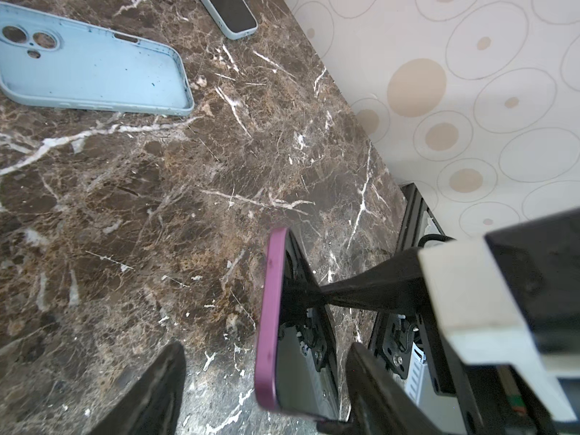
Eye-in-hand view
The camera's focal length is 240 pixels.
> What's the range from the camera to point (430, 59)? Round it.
approximately 49 centimetres
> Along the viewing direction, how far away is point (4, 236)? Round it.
approximately 14 centimetres
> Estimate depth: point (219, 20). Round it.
approximately 32 centimetres
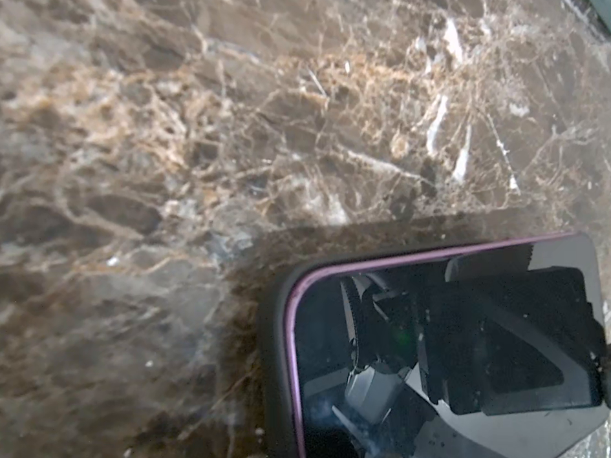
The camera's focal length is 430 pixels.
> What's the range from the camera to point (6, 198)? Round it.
approximately 8 centimetres
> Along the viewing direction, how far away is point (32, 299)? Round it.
approximately 8 centimetres
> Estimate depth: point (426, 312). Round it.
approximately 11 centimetres
